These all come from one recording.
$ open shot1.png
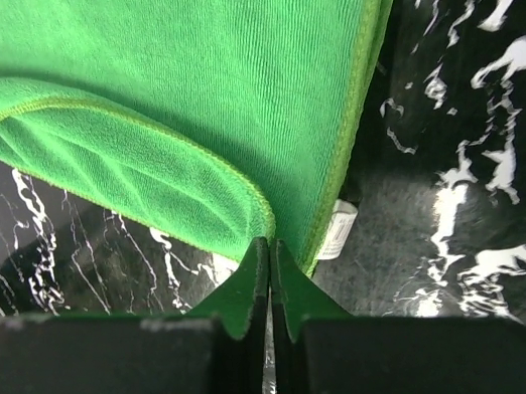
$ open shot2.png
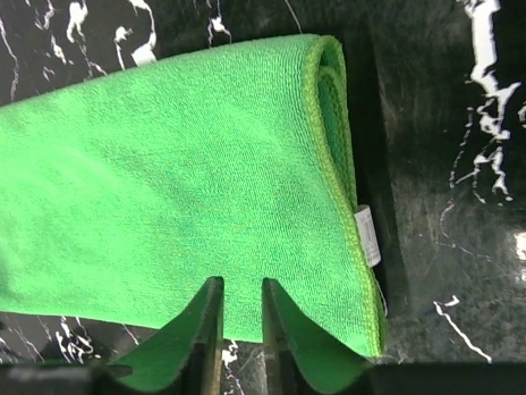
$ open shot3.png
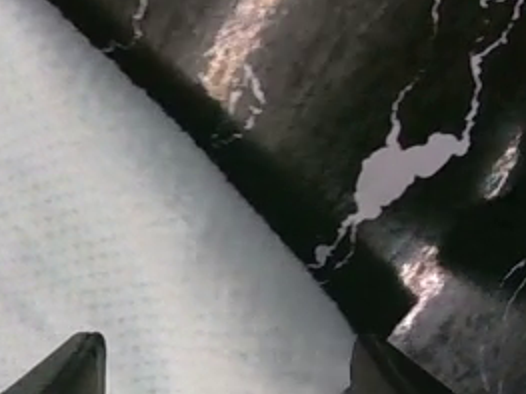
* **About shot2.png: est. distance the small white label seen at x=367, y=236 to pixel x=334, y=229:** 1.6 cm.
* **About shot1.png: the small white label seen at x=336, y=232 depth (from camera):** 17.5 cm.
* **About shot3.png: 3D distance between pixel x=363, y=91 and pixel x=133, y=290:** 7.9 cm.
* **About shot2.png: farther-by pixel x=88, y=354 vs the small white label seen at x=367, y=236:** 16.4 cm.
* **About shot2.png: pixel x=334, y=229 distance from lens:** 18.2 cm.
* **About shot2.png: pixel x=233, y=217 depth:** 20.6 cm.
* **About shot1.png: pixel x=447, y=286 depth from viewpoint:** 17.0 cm.
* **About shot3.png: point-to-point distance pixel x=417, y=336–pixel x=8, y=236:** 11.8 cm.
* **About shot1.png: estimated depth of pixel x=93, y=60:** 19.8 cm.
